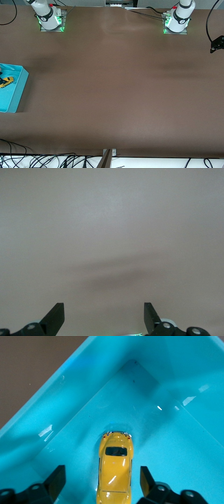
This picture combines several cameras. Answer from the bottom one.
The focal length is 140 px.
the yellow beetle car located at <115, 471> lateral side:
Right.
